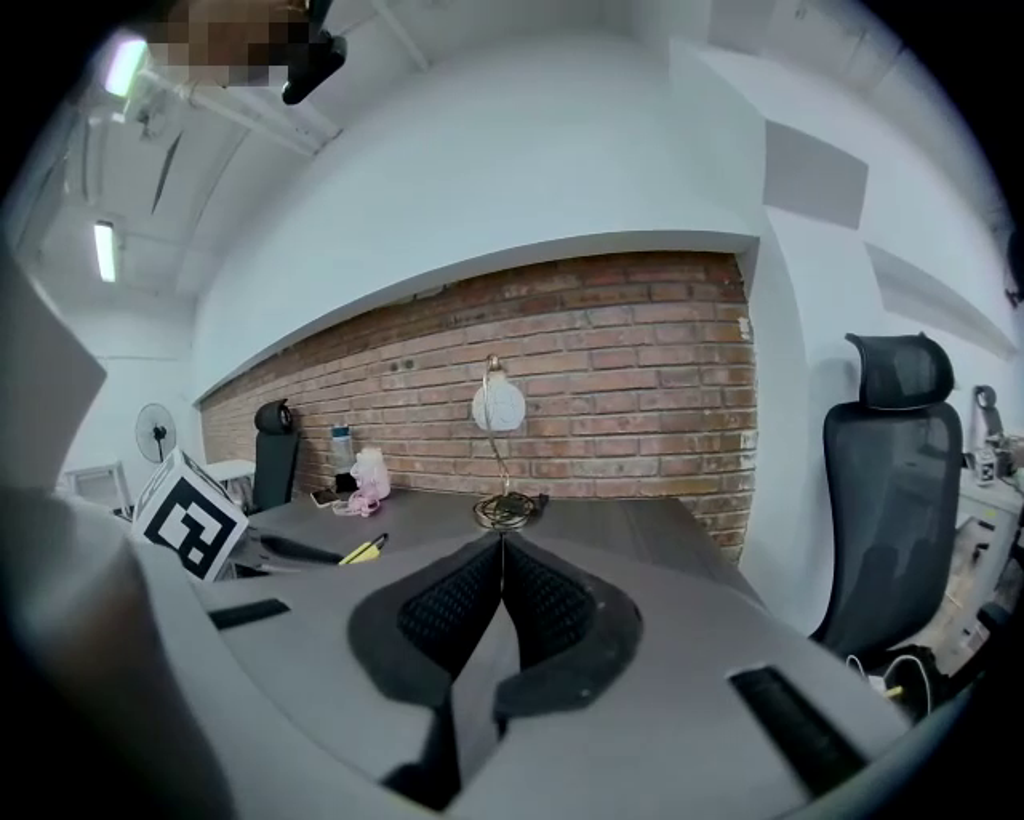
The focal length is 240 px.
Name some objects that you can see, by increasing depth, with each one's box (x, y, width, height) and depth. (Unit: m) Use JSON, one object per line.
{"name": "yellow black marker", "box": [339, 533, 50, 32], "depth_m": 0.227}
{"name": "white desk lamp", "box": [472, 356, 64, 174], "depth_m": 0.545}
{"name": "clear water bottle", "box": [331, 426, 24, 48], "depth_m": 0.816}

